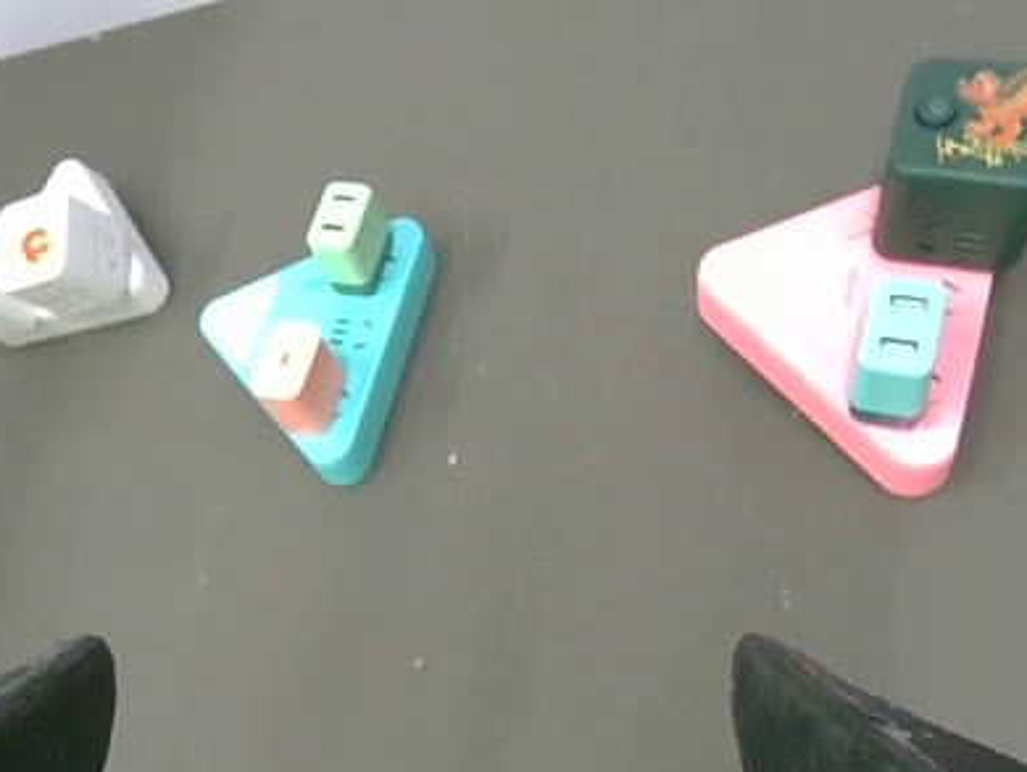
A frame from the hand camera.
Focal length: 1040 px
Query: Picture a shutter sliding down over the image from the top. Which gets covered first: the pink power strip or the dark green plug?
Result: the dark green plug
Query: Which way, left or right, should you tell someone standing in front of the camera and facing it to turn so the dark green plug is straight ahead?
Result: left
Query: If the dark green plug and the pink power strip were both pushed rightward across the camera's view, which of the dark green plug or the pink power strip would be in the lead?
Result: the dark green plug
